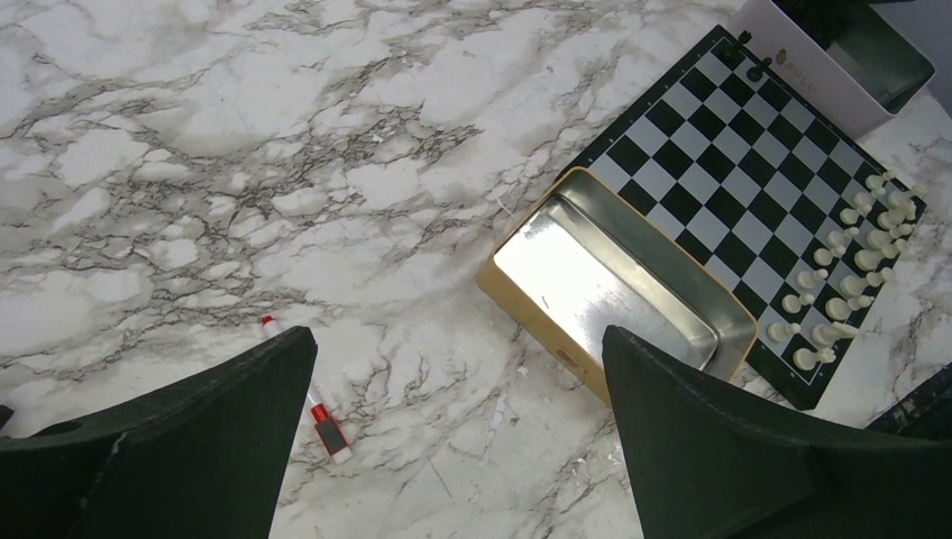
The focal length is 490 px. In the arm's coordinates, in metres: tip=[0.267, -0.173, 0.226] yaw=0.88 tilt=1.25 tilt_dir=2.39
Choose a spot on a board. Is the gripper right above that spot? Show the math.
Board: at (722, 156)
Where the gripper would land: (410, 410)
Error right in the picture ≈ 0.279 m
Error up in the picture ≈ 0.232 m
Picture right, in the arm's axes = (cos(yaw), sin(yaw)) = (cos(0.88), sin(0.88)) = (0.637, 0.771)
Picture up, in the arm's axes = (-sin(yaw), cos(yaw)) = (-0.771, 0.637)
Move = error right * picture right + error up * picture up = 0.279 * (0.637, 0.771) + 0.232 * (-0.771, 0.637) = (-0.001, 0.363) m
Goal = tip + move = (0.267, -0.173) + (-0.001, 0.363) = (0.266, 0.190) m
Length of the move = sqrt((-0.001)^2 + 0.363^2) = 0.363 m
Lined up (within 0.02 m)? 0.363 >= 0.02, so no
